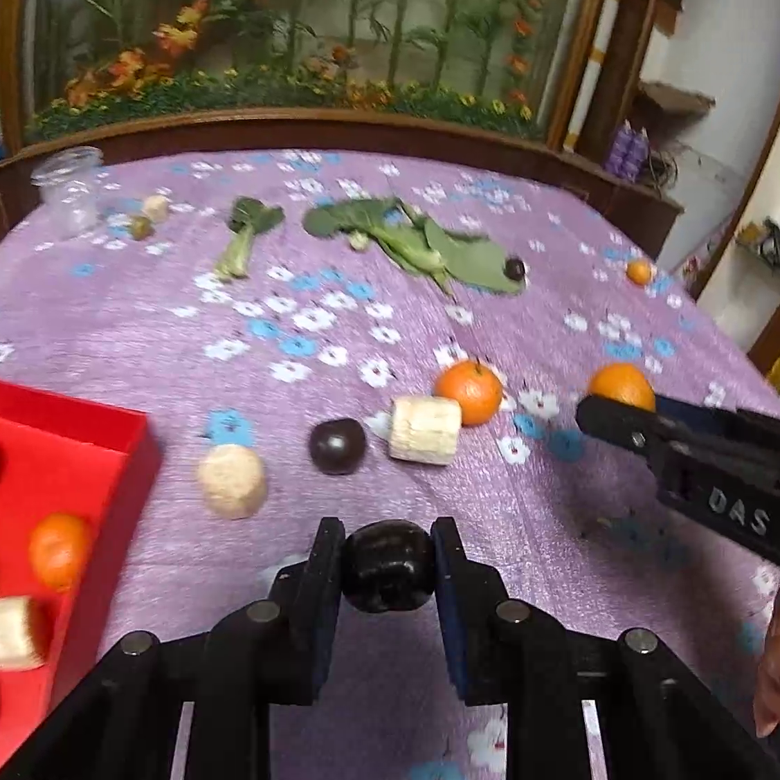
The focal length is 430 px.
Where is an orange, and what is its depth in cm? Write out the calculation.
Position in the image: (468, 382)
Edges: (448, 368), (493, 414)
Size in the image = sqrt((493 - 448)**2 + (414 - 368)**2) = 64 px
Actual size ~ 3.4 cm
Distance from the camera = focal length * actual size / size in the image = 430 * 3.4 / 64 = 22.8 cm
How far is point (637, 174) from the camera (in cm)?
115.7
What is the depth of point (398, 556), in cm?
10.5
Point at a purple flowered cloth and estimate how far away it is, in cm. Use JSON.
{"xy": [329, 332], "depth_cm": 26.9}
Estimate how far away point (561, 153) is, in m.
1.20
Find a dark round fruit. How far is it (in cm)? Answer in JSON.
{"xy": [387, 563], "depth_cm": 10.4}
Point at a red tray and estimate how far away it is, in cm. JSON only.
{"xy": [87, 460], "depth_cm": 17.3}
